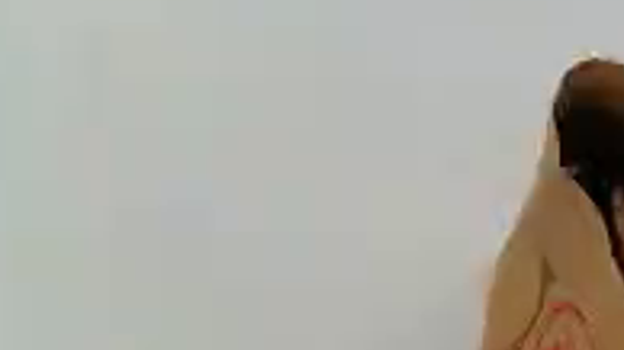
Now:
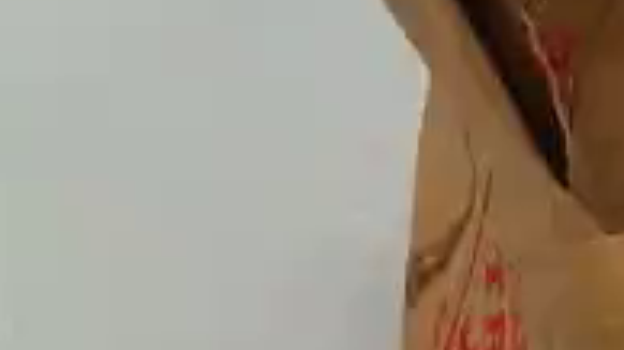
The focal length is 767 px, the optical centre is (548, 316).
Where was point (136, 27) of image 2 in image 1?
[290, 136]
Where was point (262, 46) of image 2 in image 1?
[384, 158]
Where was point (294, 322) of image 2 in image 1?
out of view
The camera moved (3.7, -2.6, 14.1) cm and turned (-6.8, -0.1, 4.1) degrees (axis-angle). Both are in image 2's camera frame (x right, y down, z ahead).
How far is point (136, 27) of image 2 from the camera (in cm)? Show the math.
In image 1: (290, 136)
Lens distortion: small
Without the rotation = (290, 136) rotated by (6.8, 0.1, -4.1) degrees = (267, 57)
Shift in x = 267 - 136 = 131 px
Pixels from centre = 267 - 548 = -281 px
Depth = (focal length × move right - pixels from centre × move ahead) / shift = (767 × 3.7 - (-281) × 14.1) / 131 = (2837.9 - (-3962.1)) / 131 = 6800 / 131 = 51.9 cm
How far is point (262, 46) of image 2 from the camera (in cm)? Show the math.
In image 1: (384, 158)
Lens distortion: small
Without the rotation = (384, 158) rotated by (6.8, 0.1, -4.1) degrees = (366, 73)
Shift in x = 366 - 262 = 104 px
Pixels from centre = 366 - 548 = -182 px
Depth = (focal length × move right - pixels from centre × move ahead) / shift = (767 × 3.7 - (-182) × 14.1) / 104 = (2837.9 - (-2566.2)) / 104 = 5404.1 / 104 = 52.0 cm
